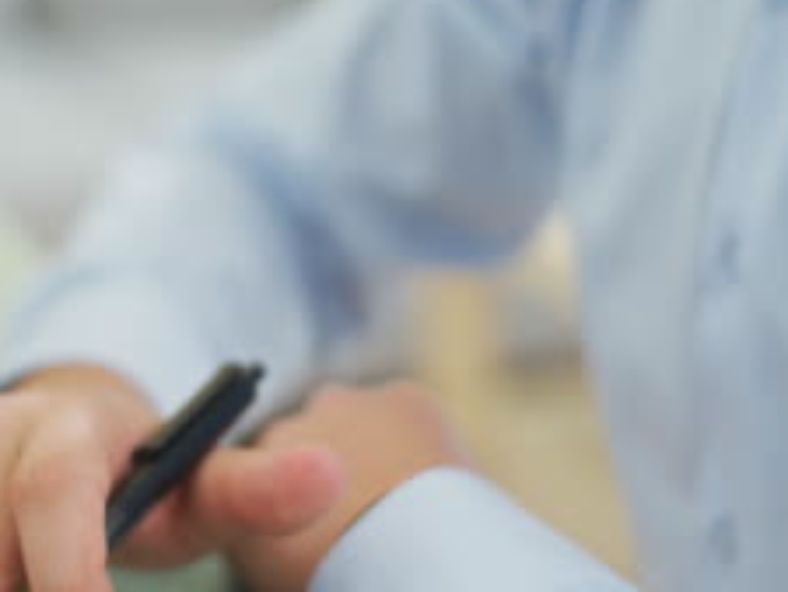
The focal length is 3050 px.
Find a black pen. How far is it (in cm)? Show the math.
Location: (180, 446)
Endpoints: (106, 530), (253, 366)
Apparent span = √((253 - 106)² + (530 - 366)²) = 220 px
Physical span ≈ 8.5 cm
Depth = focal length · physical span / apparent span = 3050 · 8.5 / 220 = 117.8 cm
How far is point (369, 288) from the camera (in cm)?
160.0
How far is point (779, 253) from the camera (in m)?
1.30
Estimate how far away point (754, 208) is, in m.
1.32
